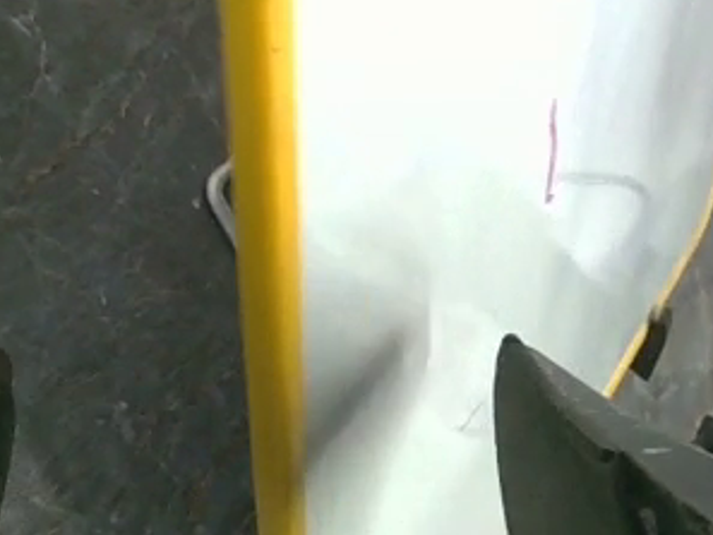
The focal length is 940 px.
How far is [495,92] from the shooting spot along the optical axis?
0.154m

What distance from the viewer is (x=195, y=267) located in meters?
0.263

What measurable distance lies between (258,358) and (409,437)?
6.0 cm

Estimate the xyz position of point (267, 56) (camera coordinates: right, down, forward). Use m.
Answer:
(-0.009, -0.022, 0.096)

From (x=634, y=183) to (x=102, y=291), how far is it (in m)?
0.153

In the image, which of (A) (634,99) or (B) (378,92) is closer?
(B) (378,92)

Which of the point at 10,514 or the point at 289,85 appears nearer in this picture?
the point at 289,85

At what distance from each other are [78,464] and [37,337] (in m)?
0.032

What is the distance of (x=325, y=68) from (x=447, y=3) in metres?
0.030

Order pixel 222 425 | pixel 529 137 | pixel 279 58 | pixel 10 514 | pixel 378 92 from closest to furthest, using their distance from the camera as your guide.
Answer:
pixel 279 58 → pixel 378 92 → pixel 529 137 → pixel 10 514 → pixel 222 425

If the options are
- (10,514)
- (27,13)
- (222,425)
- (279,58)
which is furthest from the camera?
(222,425)

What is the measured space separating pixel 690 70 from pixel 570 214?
9.9 centimetres

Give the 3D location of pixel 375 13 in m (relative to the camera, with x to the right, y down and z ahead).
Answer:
(0.002, -0.030, 0.110)

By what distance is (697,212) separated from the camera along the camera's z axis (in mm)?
406

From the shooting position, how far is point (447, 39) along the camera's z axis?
13.0 centimetres

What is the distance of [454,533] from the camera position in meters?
0.223

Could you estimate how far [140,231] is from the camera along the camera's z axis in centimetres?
25.1

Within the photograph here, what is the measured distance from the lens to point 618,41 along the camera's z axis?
211mm

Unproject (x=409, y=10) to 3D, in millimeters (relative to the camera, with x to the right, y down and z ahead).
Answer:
(6, -32, 117)

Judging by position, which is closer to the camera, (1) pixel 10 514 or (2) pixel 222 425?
(1) pixel 10 514

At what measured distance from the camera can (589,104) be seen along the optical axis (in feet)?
0.681

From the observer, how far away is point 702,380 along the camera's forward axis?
501mm
